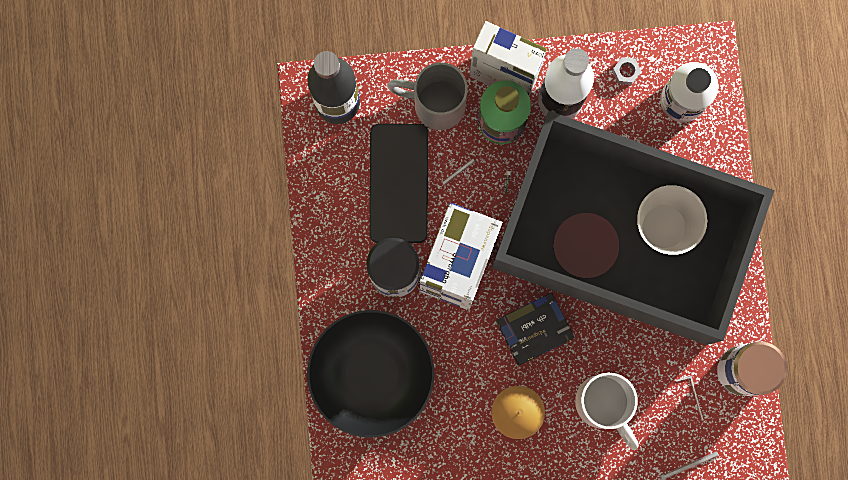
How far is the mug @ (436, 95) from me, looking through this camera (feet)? 7 ft
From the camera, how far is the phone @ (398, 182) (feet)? 7 ft
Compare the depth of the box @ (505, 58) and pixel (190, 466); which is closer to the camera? The box @ (505, 58)
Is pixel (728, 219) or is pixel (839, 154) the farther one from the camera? Pixel (839, 154)
